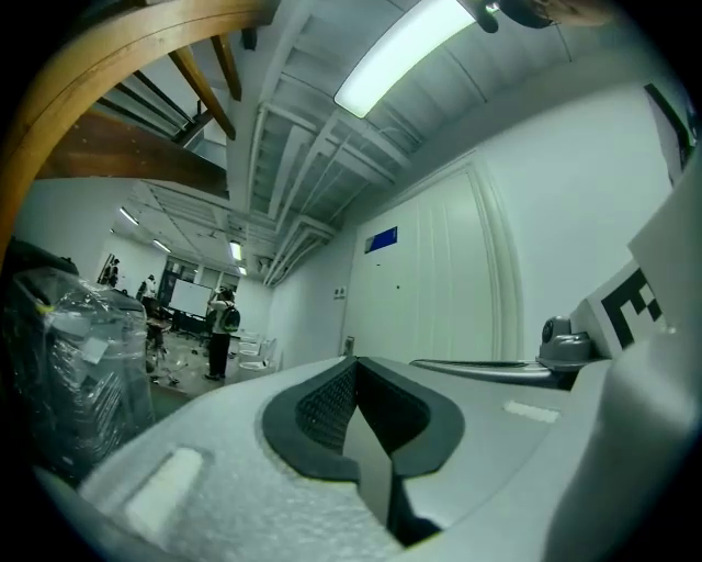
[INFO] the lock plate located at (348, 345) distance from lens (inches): 39.3
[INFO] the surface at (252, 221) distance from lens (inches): 75.5
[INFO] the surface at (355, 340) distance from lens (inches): 38.0
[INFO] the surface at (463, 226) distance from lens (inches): 24.4
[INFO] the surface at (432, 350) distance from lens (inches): 23.4
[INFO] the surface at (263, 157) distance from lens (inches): 49.2
